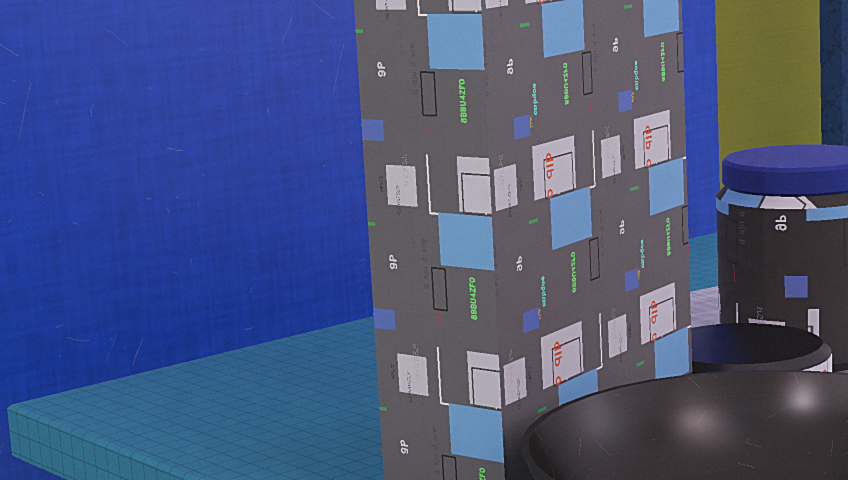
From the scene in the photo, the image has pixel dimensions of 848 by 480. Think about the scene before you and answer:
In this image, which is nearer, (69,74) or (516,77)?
(516,77)

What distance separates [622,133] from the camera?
78.6 cm

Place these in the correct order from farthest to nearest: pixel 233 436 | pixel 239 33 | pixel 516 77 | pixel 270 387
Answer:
pixel 239 33 > pixel 270 387 > pixel 233 436 > pixel 516 77

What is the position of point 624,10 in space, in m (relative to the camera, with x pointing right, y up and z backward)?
(0.084, 0.097, -0.780)

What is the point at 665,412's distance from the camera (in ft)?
2.527

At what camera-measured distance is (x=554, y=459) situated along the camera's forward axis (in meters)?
0.721

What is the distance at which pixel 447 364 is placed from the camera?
0.740 metres

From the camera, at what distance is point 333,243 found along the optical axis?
1.158 meters

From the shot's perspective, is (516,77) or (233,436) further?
(233,436)

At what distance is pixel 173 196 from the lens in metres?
1.079

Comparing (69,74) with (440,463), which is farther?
(69,74)

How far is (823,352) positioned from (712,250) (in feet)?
1.309

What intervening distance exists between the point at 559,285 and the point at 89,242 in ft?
1.250

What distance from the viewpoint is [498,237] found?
2.355 feet

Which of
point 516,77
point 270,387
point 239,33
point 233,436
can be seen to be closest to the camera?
point 516,77

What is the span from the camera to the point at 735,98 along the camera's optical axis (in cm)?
316.1

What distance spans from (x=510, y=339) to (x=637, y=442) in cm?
7.5

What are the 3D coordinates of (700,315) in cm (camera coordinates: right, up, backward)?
(16.2, -4.4, -108.3)

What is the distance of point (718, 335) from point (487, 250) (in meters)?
0.220

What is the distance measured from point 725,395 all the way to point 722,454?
26 millimetres

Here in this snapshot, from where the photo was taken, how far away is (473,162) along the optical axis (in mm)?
713

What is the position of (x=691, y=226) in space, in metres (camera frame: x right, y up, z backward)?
(0.198, 0.010, -1.368)

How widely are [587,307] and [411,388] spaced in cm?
8.3
